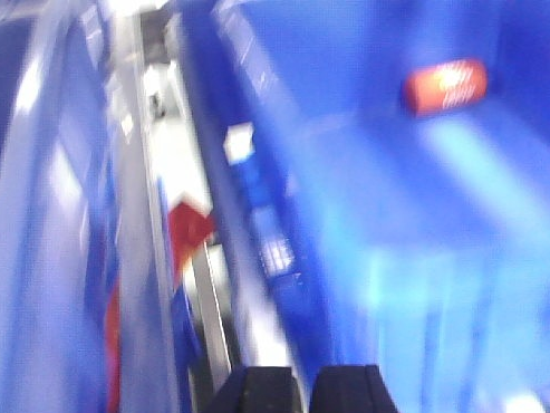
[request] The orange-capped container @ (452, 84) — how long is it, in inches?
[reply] Around 3.7 in.
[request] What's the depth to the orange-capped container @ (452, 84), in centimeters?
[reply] Around 61.6 cm.
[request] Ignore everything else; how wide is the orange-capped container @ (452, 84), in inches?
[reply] Around 1.9 in.
